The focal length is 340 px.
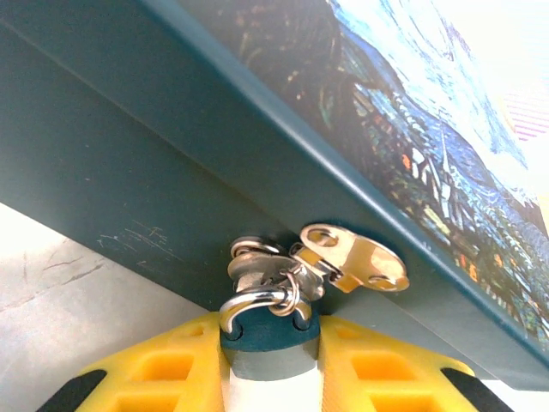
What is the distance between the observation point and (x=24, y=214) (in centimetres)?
8.2

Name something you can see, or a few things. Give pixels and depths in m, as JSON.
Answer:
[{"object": "padlock", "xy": [270, 350], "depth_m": 0.078}, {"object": "hasp", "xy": [356, 260], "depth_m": 0.061}, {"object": "shackle", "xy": [250, 302], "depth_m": 0.075}]

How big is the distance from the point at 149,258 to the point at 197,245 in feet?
0.059

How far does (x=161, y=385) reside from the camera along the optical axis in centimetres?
5.9

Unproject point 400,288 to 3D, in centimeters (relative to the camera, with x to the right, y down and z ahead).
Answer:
(2.5, 1.6, 6.4)

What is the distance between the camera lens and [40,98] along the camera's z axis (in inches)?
2.15

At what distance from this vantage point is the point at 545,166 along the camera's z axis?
21.10 inches

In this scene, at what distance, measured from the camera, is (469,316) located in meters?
0.066

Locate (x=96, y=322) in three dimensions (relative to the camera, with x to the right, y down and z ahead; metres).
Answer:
(-0.044, 0.029, 0.084)

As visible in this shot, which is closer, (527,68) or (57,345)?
(57,345)

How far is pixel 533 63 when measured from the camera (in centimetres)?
52.7

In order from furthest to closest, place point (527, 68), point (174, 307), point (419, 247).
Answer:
point (527, 68), point (174, 307), point (419, 247)

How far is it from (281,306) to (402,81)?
0.059m

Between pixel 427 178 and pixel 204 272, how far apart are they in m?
0.059

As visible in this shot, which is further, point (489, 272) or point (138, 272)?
point (138, 272)

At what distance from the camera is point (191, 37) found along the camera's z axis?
0.124 ft

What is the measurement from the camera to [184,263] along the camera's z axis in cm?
8.9
